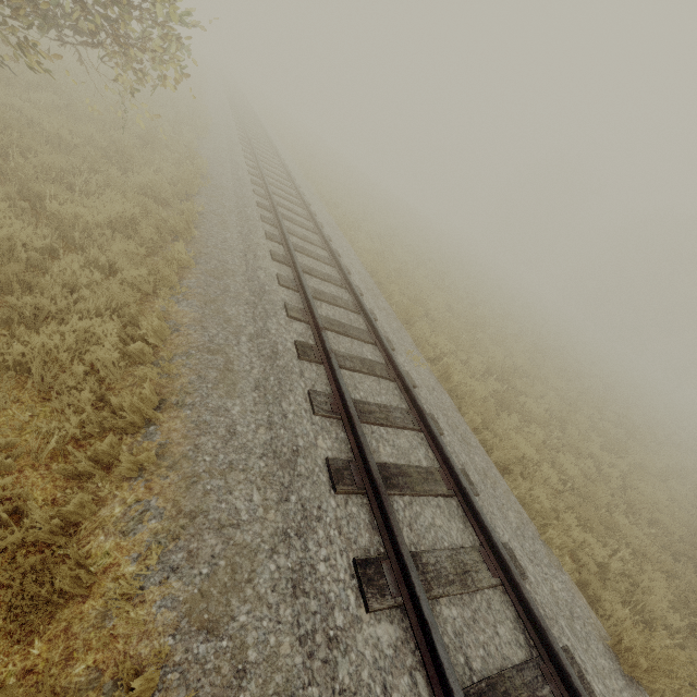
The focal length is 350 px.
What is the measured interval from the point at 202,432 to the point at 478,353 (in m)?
10.4

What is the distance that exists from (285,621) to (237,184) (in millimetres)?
11201

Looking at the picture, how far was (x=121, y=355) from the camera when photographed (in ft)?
13.7

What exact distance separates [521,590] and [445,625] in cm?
112

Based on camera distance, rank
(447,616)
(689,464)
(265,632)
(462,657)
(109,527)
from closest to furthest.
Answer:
(265,632) → (109,527) → (462,657) → (447,616) → (689,464)

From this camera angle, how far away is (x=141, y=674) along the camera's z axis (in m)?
2.23

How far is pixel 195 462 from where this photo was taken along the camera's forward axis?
336 centimetres

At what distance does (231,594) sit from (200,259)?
5389mm

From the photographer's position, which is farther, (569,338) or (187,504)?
(569,338)

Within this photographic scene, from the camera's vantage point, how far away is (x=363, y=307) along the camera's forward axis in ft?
25.5

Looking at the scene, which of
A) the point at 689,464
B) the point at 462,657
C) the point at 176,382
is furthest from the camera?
the point at 689,464

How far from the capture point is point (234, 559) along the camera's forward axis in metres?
2.88

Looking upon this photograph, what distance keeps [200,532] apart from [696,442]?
2869 cm

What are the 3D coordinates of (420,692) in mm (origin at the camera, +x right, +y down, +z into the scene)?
(568, 2696, 2734)

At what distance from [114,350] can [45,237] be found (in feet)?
8.06

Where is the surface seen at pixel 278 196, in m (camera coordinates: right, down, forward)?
(-2.41, -5.20, 11.94)

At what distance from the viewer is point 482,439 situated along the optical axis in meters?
7.48

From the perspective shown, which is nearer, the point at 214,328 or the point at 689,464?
the point at 214,328

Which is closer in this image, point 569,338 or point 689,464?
point 689,464

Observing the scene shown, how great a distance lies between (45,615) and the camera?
2371 mm
